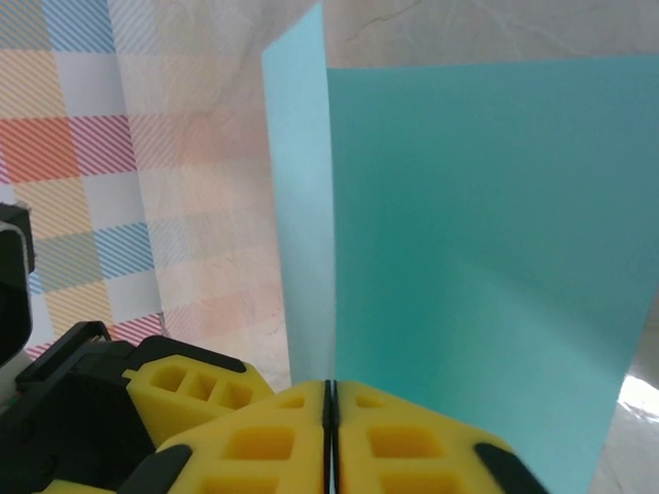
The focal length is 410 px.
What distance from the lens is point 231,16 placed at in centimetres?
21.4

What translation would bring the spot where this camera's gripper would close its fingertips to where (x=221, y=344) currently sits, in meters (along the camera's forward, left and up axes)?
(0.290, 0.099, -0.056)

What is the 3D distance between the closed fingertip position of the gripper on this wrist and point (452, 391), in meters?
0.05

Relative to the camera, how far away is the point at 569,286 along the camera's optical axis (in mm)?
89

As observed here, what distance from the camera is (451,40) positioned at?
104 millimetres

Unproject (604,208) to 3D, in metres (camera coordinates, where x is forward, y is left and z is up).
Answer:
(0.080, -0.056, 0.008)

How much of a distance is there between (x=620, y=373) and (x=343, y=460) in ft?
0.22

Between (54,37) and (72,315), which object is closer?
(54,37)

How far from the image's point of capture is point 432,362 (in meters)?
0.13

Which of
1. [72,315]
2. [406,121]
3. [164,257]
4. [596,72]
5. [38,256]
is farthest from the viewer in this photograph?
[72,315]

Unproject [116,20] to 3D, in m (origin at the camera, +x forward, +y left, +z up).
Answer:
(0.496, 0.257, 0.283)

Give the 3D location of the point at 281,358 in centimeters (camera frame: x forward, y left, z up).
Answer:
(25.7, 2.7, -7.0)

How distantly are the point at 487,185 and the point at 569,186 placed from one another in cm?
1.8

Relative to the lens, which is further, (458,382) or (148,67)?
(148,67)

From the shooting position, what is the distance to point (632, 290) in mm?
79

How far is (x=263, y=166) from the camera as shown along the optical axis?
22.0cm

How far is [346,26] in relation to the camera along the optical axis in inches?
5.40

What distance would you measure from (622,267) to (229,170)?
0.23 m

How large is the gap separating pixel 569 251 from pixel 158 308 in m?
0.76

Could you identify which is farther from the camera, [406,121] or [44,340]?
[44,340]

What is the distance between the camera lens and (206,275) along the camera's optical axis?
0.38 m

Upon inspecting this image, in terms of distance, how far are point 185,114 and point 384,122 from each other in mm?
254

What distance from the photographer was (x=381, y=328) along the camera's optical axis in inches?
5.46

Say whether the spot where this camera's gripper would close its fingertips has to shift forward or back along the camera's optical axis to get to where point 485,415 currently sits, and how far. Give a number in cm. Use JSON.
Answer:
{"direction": "forward", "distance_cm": 2.4}

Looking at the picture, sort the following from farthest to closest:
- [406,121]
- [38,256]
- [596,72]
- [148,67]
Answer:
1. [38,256]
2. [148,67]
3. [406,121]
4. [596,72]

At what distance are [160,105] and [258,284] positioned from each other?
0.791 ft

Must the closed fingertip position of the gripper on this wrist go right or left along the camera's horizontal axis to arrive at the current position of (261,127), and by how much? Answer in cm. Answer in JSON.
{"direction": "left", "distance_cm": 3.5}
